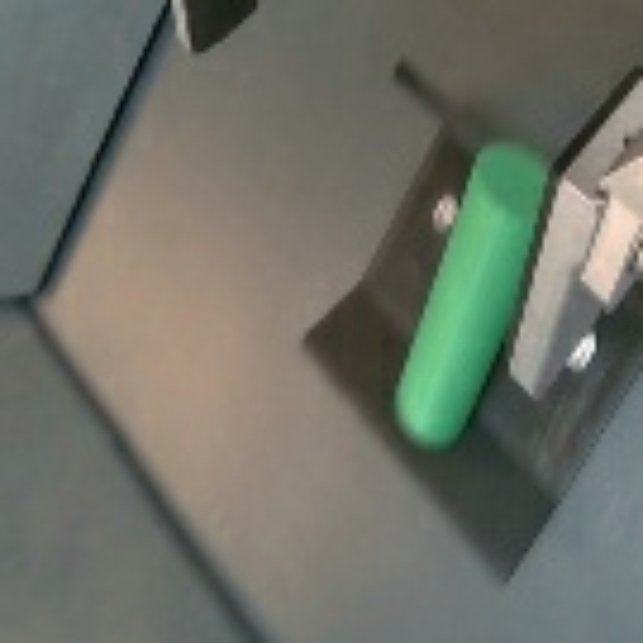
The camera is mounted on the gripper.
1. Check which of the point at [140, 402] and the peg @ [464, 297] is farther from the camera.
point at [140, 402]
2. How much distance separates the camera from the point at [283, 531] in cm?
38.8
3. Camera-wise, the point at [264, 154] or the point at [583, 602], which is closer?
point at [583, 602]
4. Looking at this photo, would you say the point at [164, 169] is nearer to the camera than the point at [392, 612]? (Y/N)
N
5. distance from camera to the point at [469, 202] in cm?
26.2
